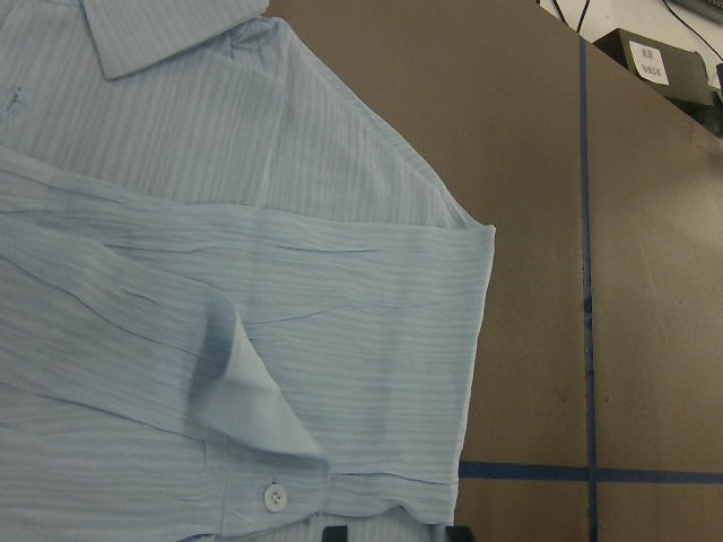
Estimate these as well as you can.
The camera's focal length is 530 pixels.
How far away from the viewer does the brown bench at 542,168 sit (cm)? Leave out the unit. 43.5
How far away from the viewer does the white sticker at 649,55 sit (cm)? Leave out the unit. 67.2
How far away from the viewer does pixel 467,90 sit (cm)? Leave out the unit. 40.0
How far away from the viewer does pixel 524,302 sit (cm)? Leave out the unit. 39.1
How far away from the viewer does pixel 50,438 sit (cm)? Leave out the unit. 20.7
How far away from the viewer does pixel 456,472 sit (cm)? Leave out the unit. 30.9
